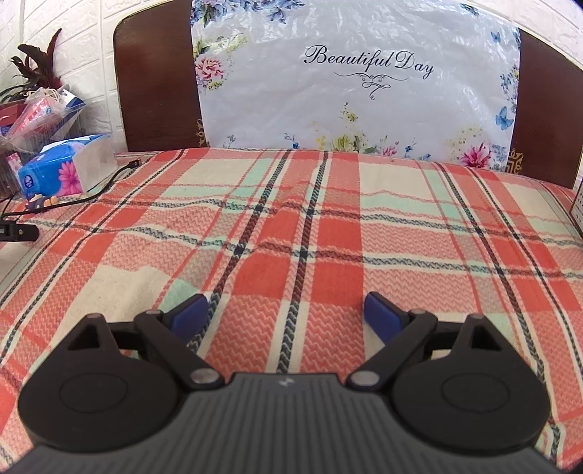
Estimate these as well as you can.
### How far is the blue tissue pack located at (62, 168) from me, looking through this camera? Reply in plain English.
Relative to the camera, the blue tissue pack located at (62, 168) sits at a depth of 24.3 centimetres.

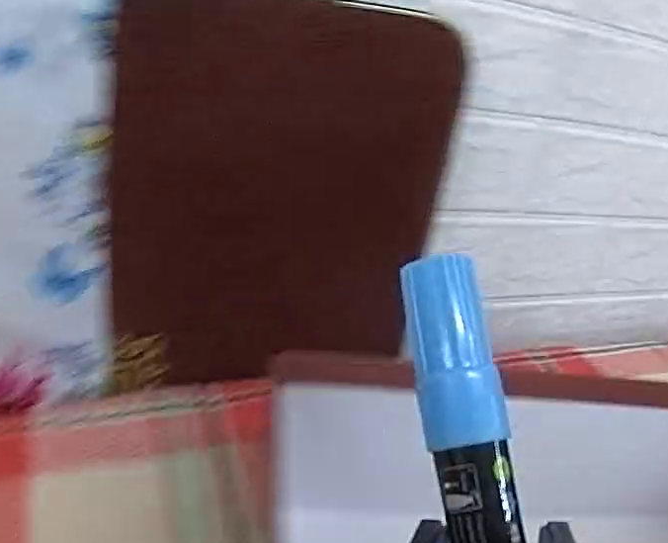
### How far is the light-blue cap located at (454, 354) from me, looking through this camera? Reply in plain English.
Relative to the camera, the light-blue cap located at (454, 354) sits at a depth of 12.5 centimetres.

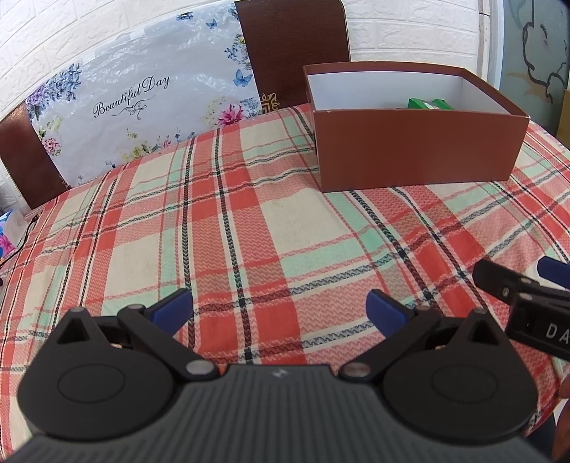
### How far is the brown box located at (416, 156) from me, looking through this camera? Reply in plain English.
Relative to the camera, the brown box located at (416, 156) sits at a depth of 25.1 centimetres.

